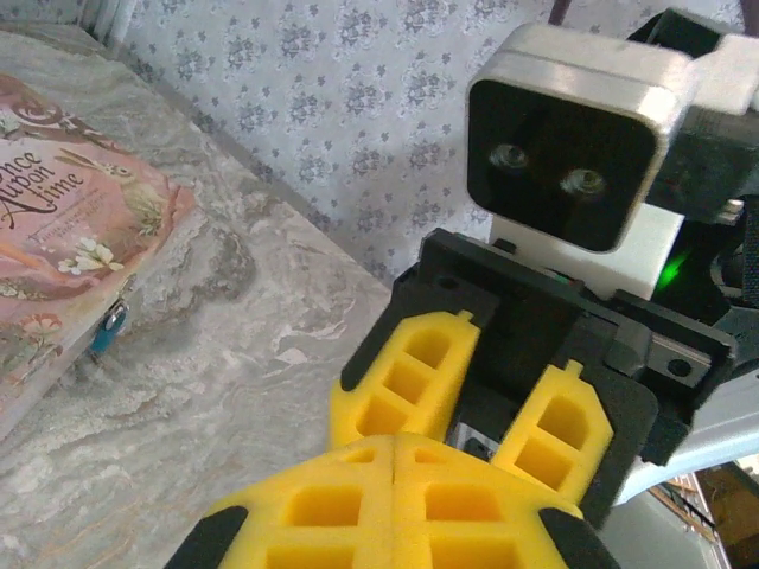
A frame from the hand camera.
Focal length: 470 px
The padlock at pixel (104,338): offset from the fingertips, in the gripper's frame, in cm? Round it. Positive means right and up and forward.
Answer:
(-21, -11, 22)
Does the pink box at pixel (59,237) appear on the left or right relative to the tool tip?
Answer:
left
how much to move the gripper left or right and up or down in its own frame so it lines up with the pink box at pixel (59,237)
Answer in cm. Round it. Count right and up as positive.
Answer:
(-22, -3)
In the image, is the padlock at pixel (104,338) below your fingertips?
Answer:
No.
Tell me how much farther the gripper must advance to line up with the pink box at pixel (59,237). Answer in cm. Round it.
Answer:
21
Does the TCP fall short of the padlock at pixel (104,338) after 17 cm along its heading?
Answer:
Yes.
